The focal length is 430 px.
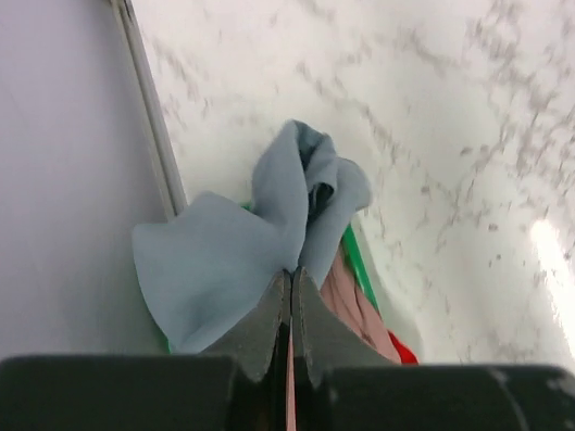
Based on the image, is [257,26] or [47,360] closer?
[47,360]

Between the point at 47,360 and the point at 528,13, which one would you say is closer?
the point at 47,360

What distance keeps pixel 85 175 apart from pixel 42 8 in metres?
0.198

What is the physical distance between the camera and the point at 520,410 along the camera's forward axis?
30 millimetres

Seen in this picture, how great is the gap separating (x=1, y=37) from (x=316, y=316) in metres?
0.464

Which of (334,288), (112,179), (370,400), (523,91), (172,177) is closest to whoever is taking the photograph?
(370,400)

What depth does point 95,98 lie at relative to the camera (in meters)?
0.530

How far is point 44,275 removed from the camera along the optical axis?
14.79 inches

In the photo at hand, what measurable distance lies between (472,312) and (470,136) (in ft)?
0.658

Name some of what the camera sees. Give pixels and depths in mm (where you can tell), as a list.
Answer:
- pink t-shirt (353, 302): 424 mm
- blue-grey t-shirt (220, 256)
- red t-shirt (405, 350): 422 mm

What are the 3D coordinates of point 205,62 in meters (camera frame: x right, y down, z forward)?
(-0.106, -0.200, 0.561)

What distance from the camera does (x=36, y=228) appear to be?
38.4 centimetres

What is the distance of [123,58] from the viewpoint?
24.03 inches

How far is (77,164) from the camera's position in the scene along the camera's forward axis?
462 millimetres

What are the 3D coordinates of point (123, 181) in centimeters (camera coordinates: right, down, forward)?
(-20.4, -4.2, 53.4)

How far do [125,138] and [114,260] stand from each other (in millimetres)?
179

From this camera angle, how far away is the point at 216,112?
0.555 metres

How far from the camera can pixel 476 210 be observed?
0.478 m
